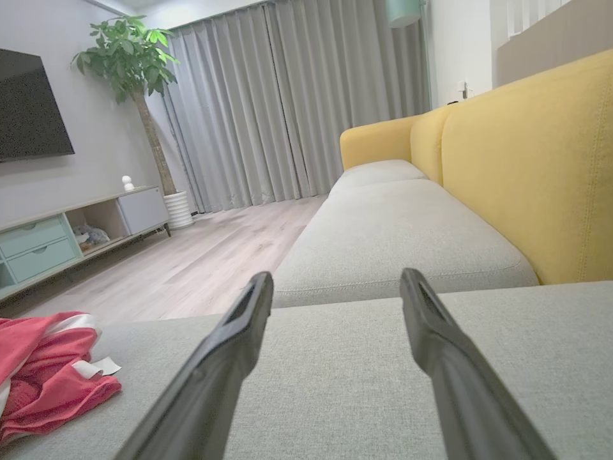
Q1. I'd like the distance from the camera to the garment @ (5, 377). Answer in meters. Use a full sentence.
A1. The range from the camera to the garment @ (5, 377) is 0.323 m.

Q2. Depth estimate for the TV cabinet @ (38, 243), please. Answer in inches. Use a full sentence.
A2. From the lens, the TV cabinet @ (38, 243) is about 78.7 in away.

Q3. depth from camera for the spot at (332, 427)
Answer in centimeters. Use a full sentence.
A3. The spot at (332, 427) lies at roughly 24.7 cm from the camera.

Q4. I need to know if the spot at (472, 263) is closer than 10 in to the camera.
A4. No

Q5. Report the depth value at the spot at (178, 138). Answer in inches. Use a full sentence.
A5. The estimated depth of the spot at (178, 138) from the camera is 157.6 in.

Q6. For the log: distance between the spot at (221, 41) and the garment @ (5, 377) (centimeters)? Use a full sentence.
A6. The vector from the spot at (221, 41) to the garment @ (5, 377) has a length of 398.4 cm.

